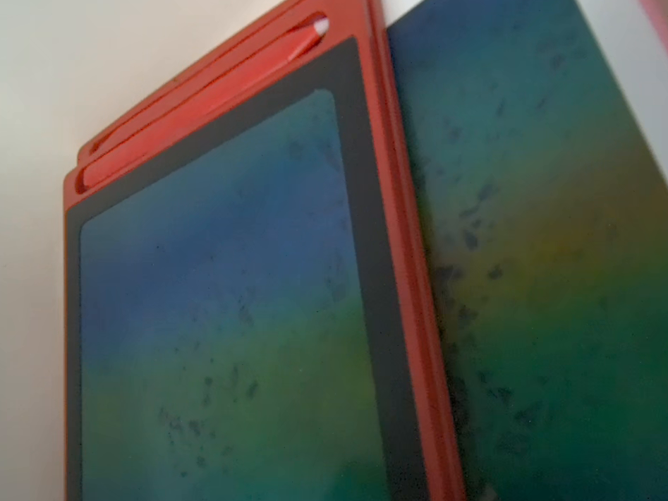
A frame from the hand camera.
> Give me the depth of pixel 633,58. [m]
Roughly 0.095 metres.
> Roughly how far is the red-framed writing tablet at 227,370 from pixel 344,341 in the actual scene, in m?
Best guess: 0.042 metres.
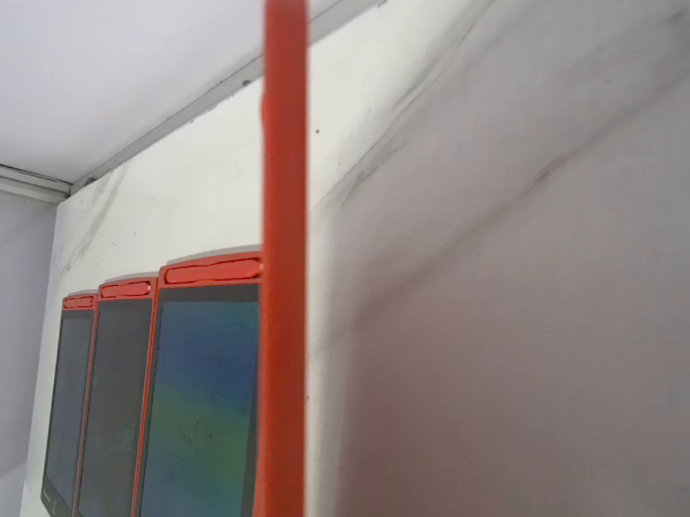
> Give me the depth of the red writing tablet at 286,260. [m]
Roughly 0.059 metres.
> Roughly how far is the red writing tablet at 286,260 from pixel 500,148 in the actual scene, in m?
Best guess: 0.122 metres.
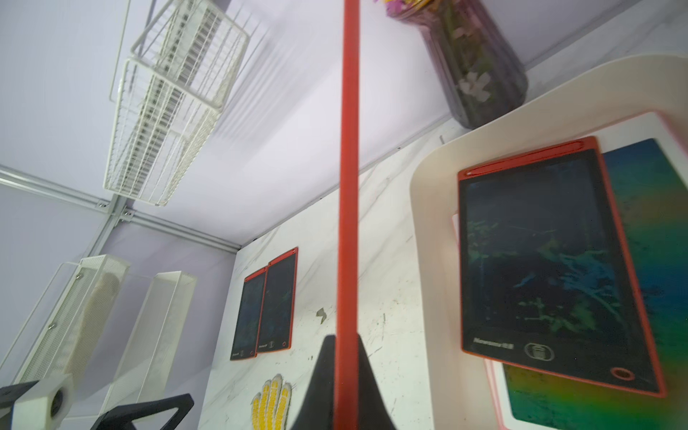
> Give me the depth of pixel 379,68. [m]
Roughly 0.399 metres.
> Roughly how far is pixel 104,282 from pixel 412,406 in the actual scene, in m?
Best guess: 0.725 metres.
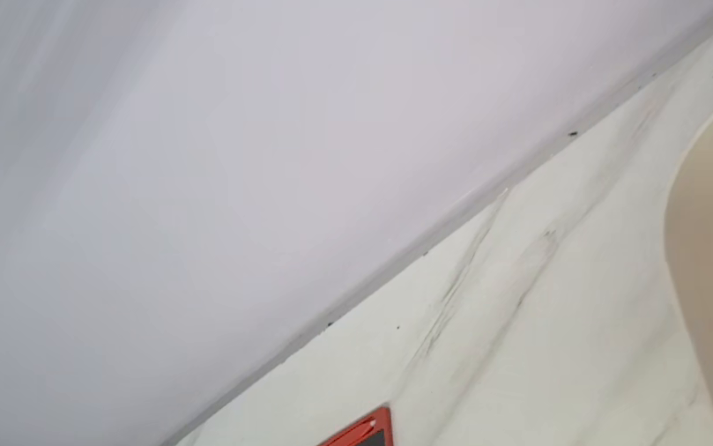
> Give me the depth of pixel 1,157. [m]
Roughly 0.432 metres.
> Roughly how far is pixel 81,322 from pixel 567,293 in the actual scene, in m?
Best guess: 0.405 metres.
